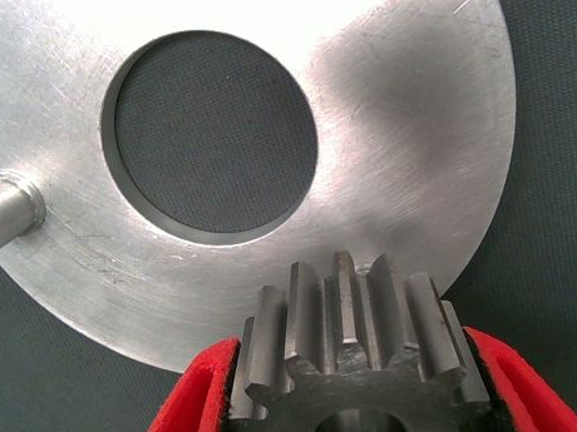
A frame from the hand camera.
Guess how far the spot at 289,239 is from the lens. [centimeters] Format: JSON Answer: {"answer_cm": 11.9}
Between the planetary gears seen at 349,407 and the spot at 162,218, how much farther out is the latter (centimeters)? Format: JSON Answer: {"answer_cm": 5.2}
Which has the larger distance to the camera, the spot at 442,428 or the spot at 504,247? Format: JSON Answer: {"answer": "spot at 504,247"}
